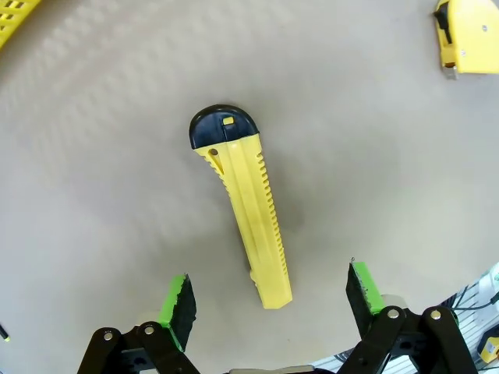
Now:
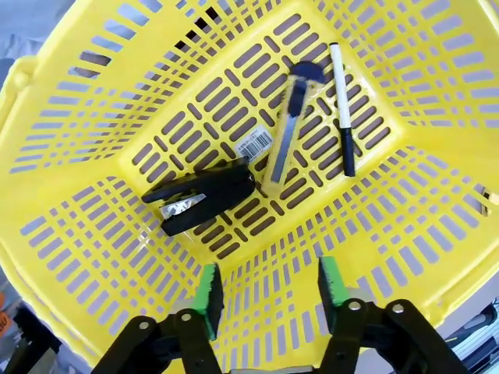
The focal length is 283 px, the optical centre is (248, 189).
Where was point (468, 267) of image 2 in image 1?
out of view
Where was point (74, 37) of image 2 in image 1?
out of view
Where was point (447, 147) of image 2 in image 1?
out of view
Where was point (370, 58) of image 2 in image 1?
out of view
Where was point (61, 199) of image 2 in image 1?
out of view
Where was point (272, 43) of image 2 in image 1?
out of view
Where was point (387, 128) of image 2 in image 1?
out of view
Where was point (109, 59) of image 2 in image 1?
out of view
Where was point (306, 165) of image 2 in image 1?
out of view
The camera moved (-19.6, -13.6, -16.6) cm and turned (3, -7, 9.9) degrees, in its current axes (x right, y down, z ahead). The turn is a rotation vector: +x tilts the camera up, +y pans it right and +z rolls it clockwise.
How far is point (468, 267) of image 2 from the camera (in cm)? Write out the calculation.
Same point in image 1: out of view, so can't triangulate
Estimated depth ≈ 12.0 cm
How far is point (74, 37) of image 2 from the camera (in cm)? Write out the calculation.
Same point in image 1: out of view, so can't triangulate
Estimated depth ≈ 11.2 cm
